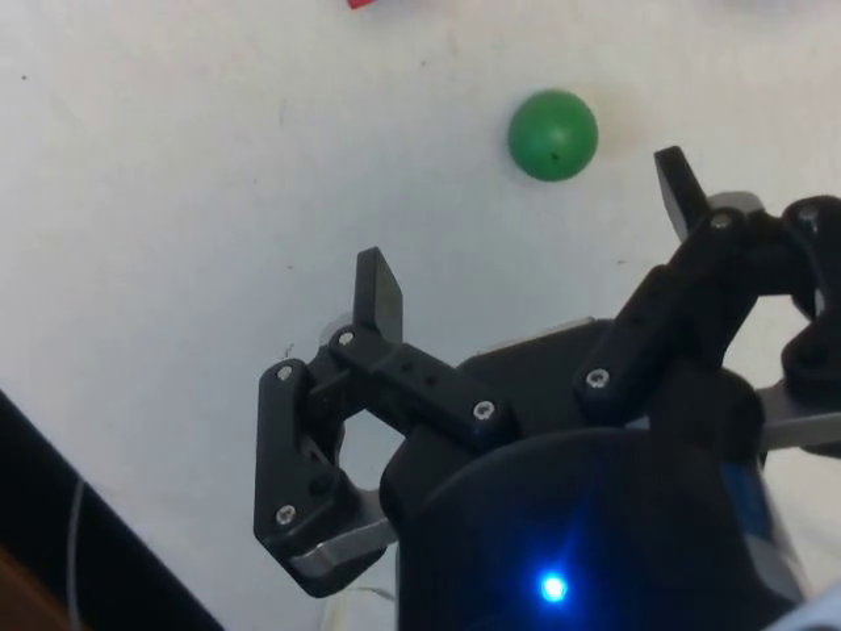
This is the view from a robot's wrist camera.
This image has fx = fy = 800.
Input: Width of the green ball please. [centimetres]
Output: approximately 4.4 centimeters
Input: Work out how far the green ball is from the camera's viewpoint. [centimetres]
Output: approximately 38.3 centimeters
